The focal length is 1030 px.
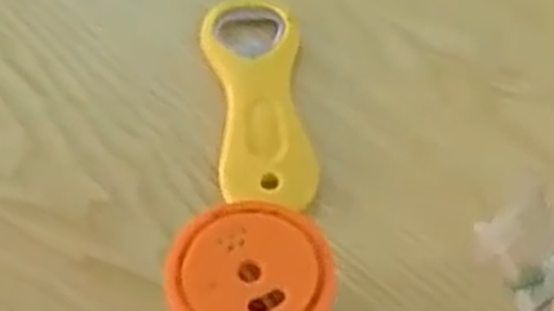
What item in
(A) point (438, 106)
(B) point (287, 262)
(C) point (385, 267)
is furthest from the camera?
(A) point (438, 106)

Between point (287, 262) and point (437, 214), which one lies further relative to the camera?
point (437, 214)

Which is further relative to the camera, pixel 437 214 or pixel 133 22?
pixel 133 22

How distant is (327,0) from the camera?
1.733ft

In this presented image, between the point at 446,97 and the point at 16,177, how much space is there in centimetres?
20.1

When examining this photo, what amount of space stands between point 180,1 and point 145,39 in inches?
1.19

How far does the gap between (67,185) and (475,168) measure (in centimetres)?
18.3

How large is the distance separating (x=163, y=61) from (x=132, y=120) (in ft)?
0.12

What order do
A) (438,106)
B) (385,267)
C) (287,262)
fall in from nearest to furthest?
(287,262), (385,267), (438,106)

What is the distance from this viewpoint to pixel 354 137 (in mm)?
475

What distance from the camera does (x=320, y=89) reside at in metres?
0.49

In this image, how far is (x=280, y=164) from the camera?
46.5 cm

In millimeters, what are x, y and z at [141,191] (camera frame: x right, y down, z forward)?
(-60, 16, 463)

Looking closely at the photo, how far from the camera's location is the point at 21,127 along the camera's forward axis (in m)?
0.48

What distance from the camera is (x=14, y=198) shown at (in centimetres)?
46.2

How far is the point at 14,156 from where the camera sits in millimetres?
474

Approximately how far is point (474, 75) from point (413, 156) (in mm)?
55

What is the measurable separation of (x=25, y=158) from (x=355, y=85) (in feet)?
0.52

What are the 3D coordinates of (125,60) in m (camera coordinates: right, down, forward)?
(-0.073, -0.046, 0.508)

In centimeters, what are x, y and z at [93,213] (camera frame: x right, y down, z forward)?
(-8.1, 2.6, 45.6)

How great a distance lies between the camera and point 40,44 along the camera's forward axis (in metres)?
0.52

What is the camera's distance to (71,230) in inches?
17.78

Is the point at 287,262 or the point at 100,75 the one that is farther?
the point at 100,75
